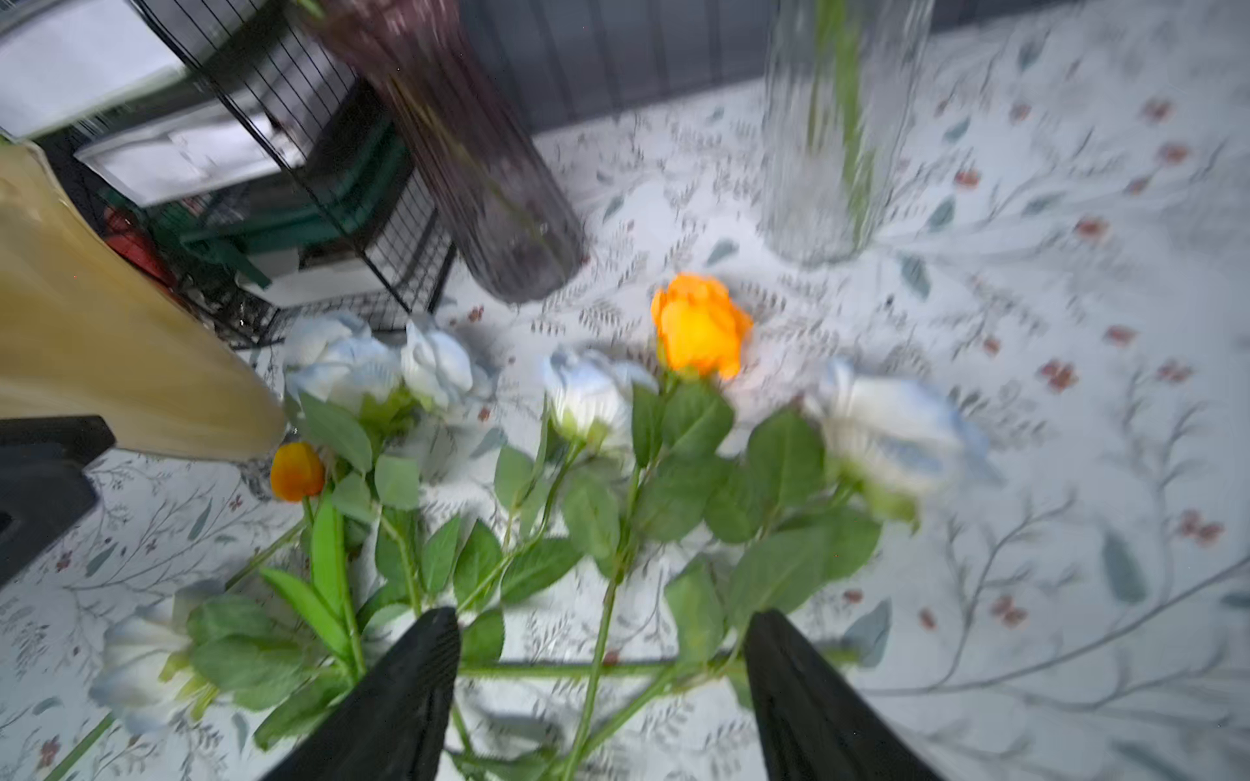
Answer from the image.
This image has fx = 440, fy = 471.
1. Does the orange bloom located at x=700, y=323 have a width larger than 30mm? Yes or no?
yes
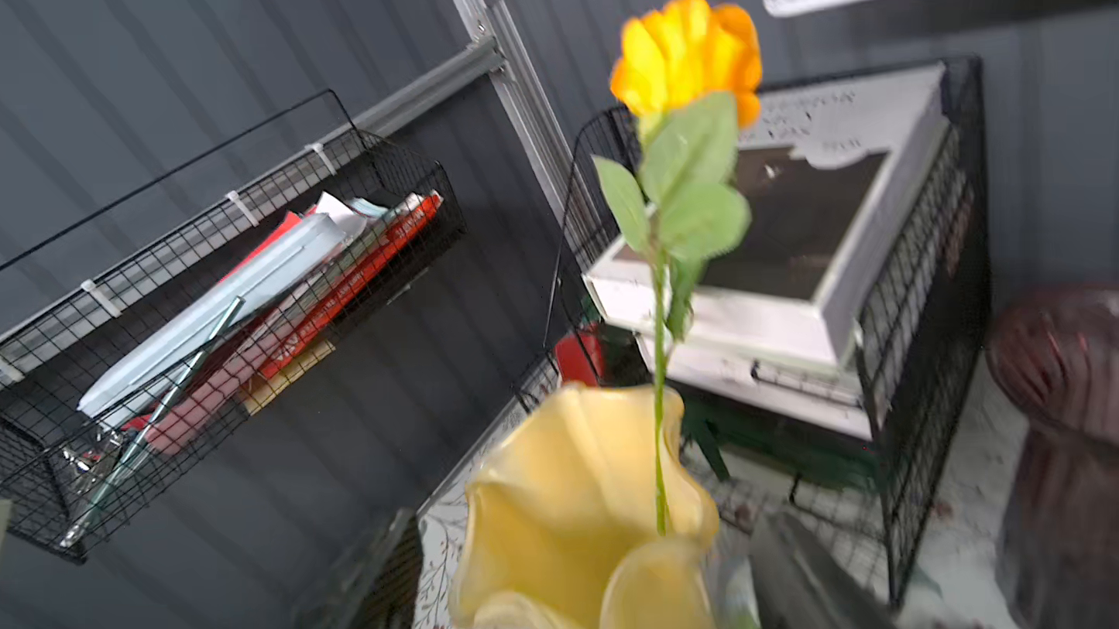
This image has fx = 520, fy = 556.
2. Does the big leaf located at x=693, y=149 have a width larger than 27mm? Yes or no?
yes
